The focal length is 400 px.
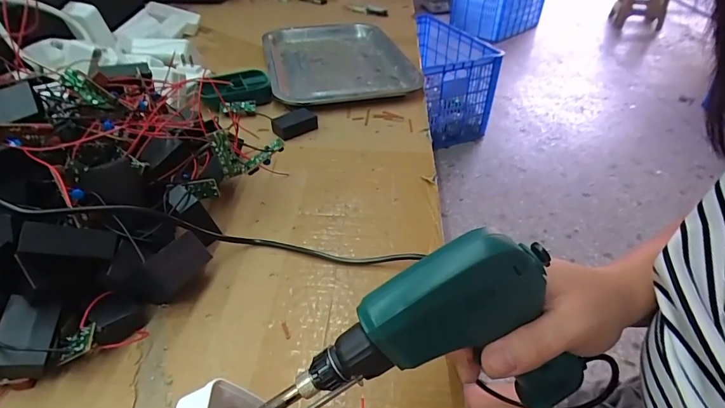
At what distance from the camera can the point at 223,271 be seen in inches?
12.66

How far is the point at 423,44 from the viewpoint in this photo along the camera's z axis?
2.73m

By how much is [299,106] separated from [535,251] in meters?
0.38

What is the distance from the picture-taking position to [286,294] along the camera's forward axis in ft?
1.00

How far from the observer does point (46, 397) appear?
0.808ft

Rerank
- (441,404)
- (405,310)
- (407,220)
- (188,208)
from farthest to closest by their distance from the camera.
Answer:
(407,220) > (188,208) > (441,404) > (405,310)

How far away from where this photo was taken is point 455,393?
0.799 feet

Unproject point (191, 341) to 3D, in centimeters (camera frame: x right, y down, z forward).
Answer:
(-11.7, 9.4, 27.4)

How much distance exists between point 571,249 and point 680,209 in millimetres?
660

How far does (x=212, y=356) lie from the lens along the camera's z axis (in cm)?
26.6

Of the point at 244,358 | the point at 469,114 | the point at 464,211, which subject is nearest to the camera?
the point at 244,358

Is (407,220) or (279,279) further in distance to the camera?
(407,220)

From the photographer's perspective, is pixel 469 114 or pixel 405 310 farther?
pixel 469 114

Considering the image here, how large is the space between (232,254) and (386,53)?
0.48 m

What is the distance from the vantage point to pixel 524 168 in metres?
1.91

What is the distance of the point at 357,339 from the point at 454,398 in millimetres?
91

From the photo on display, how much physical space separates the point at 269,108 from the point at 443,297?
40.5cm

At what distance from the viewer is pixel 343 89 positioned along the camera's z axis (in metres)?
0.59

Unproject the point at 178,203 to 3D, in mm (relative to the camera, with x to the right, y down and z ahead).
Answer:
(-143, 0, 313)

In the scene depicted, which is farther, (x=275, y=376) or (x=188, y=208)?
(x=188, y=208)

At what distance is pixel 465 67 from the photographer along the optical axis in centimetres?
185.7

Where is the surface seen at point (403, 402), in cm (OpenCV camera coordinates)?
(2.5, 12.0, 24.2)

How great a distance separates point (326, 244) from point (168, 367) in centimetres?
14.4
